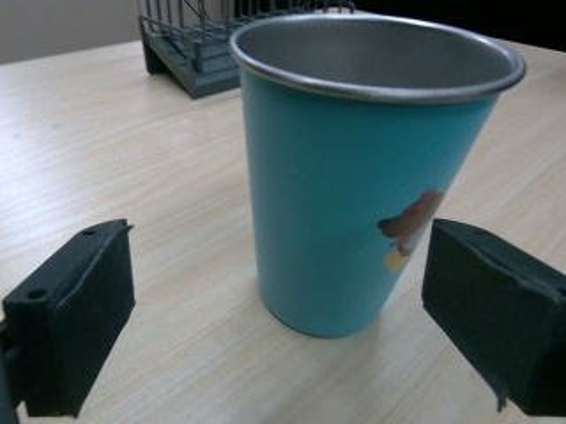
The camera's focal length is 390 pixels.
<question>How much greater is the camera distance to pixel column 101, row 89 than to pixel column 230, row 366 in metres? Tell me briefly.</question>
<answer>Around 0.209m, I think.</answer>
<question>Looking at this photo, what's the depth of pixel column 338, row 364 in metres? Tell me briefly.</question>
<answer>Looks like 0.158m.</answer>
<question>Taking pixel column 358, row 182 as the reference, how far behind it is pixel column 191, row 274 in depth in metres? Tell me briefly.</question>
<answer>By about 0.078m.</answer>
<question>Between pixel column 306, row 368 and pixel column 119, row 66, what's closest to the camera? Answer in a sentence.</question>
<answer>I'd say pixel column 306, row 368.</answer>
